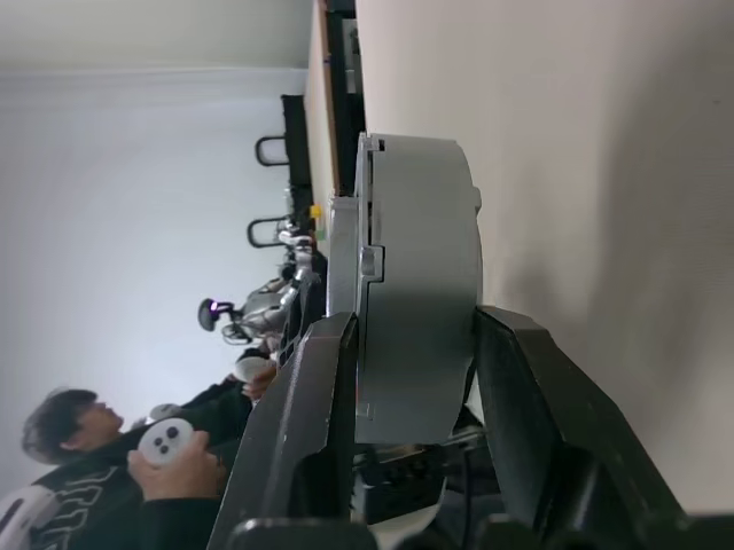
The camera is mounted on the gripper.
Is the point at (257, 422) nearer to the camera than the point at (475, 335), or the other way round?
point at (257, 422)
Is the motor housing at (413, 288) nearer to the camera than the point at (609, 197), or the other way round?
motor housing at (413, 288)
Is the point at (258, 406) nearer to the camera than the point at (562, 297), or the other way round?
point at (258, 406)
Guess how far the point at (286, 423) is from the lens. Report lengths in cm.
6.3
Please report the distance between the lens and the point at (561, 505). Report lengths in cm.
6.4
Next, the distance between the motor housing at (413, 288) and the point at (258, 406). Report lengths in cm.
4.2
